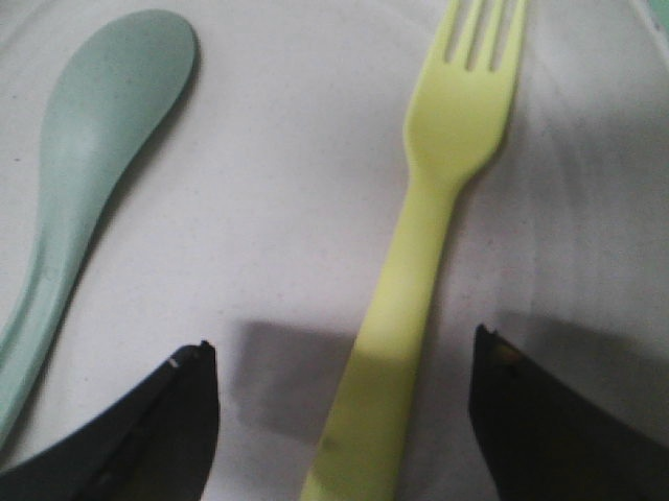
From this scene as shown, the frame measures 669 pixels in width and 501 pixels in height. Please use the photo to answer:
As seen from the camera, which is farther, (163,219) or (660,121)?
(163,219)

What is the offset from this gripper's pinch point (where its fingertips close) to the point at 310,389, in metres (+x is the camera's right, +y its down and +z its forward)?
(-0.008, 0.009, 0.022)

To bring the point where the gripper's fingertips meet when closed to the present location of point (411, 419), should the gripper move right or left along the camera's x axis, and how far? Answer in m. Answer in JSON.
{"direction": "right", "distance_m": 0.018}

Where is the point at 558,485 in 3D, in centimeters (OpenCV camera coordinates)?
(3.3, 3.6, 7.6)

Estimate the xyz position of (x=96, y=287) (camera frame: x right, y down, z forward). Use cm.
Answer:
(-6.7, 1.4, 14.9)

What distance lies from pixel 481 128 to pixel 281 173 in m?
0.056

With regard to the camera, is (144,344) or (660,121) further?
(144,344)

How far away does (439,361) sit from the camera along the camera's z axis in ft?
0.448

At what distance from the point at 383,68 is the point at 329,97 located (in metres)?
0.017

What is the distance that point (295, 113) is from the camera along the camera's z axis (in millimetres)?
148

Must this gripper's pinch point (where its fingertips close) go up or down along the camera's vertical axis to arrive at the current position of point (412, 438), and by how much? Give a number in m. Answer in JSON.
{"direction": "down", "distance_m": 0.020}

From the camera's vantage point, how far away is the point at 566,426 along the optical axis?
0.077 metres

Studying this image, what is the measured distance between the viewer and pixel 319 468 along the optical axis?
0.129 metres

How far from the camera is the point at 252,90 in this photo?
5.92 inches

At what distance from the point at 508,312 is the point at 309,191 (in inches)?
2.47

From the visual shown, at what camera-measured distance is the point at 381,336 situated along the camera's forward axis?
0.132m

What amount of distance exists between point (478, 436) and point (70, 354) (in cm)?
11.2

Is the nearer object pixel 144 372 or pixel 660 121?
pixel 660 121

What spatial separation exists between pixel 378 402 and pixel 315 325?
2.7 centimetres

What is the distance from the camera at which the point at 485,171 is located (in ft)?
0.460

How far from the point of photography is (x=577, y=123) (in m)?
0.138

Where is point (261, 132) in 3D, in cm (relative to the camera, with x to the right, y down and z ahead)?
(-2.0, -3.1, 14.9)

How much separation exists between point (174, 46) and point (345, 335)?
0.094m

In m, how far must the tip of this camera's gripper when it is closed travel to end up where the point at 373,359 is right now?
0.016

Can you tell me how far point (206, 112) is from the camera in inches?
5.95
